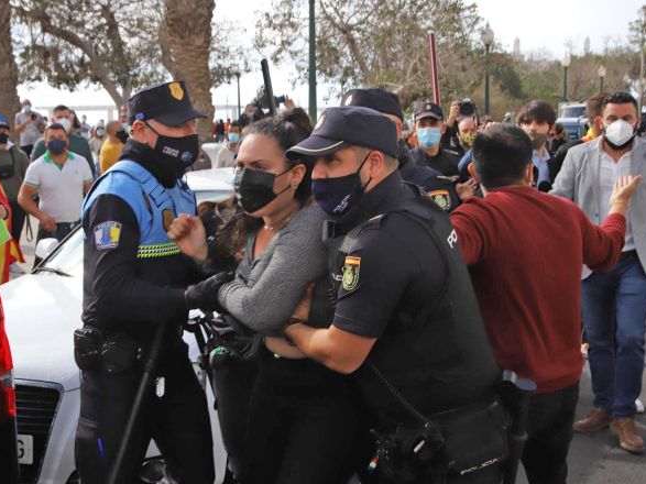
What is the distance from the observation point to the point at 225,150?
501 inches

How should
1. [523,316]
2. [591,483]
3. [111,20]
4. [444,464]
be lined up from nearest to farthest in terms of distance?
1. [444,464]
2. [523,316]
3. [591,483]
4. [111,20]

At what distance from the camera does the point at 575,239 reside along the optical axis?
8.74ft

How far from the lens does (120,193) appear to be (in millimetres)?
2676

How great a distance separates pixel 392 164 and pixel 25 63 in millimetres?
29633

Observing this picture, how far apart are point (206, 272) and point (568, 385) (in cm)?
141

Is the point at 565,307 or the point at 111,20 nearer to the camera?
the point at 565,307

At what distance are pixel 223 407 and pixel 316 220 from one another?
811mm

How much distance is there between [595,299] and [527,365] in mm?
2078

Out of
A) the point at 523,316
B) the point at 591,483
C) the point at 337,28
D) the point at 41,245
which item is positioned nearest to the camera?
the point at 523,316

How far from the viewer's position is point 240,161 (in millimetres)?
2545

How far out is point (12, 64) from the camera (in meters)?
15.8

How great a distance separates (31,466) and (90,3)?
26.5m

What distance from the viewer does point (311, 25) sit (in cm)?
1686

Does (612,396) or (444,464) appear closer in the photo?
(444,464)

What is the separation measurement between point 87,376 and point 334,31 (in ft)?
66.5

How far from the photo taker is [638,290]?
13.9 feet

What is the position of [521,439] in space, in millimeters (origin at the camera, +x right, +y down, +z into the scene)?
(617, 615, 2311)

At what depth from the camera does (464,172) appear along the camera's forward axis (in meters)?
5.31

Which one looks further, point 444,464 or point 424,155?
point 424,155

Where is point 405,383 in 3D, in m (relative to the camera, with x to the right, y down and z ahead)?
(0.24, 0.41, 2.13)

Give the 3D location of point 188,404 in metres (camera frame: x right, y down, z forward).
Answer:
(-0.53, 0.64, 2.88)

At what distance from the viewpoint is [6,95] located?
51.6ft
